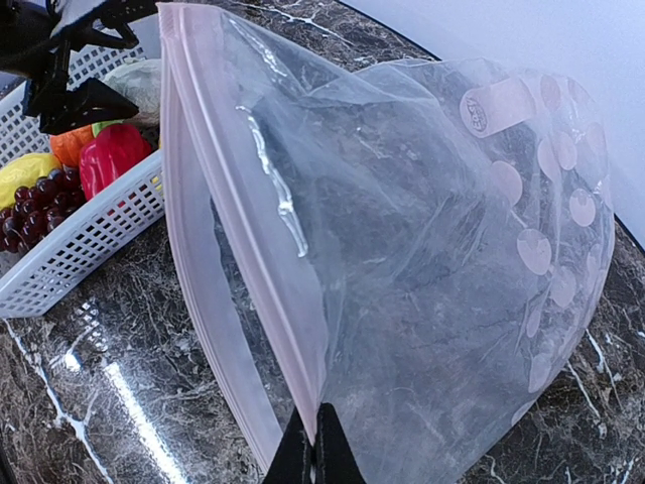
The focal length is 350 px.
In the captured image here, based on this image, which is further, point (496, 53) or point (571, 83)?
point (496, 53)

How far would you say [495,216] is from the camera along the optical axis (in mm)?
311

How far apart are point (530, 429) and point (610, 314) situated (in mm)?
157

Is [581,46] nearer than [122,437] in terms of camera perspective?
No

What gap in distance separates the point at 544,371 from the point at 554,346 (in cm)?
2.8

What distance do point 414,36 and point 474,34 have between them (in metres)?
0.112

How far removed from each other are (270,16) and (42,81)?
411mm

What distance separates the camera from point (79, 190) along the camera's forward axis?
28.7 cm

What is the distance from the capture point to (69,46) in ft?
0.594

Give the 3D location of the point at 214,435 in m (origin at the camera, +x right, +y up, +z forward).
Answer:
(-0.076, -0.148, 0.231)

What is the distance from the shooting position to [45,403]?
231 millimetres

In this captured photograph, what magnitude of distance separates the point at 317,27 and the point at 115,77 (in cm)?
31.5

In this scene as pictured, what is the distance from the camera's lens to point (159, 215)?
30.1 cm

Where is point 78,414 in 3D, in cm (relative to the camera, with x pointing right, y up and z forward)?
(-20.7, -15.2, 23.0)

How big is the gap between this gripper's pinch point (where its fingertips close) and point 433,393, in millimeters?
192

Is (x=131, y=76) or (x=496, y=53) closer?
(x=131, y=76)

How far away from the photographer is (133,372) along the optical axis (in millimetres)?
250

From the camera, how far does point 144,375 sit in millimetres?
250

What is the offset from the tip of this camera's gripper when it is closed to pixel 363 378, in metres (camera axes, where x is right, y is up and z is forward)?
(0.039, -0.053, 0.159)

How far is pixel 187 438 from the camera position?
229mm

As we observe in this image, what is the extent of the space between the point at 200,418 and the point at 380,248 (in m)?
0.207

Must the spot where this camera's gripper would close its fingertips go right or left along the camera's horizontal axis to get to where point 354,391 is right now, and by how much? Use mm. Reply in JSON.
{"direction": "right", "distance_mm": 31}

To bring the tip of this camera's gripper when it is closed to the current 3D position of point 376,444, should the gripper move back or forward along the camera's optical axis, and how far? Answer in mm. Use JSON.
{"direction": "forward", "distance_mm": 135}

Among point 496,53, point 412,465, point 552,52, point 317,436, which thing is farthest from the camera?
point 496,53

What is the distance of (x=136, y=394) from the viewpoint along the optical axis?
24.2 centimetres

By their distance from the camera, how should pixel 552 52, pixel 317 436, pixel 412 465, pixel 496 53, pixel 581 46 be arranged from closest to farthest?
pixel 317 436, pixel 412 465, pixel 581 46, pixel 552 52, pixel 496 53

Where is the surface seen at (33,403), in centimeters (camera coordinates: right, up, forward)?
(-26.6, -15.3, 22.9)
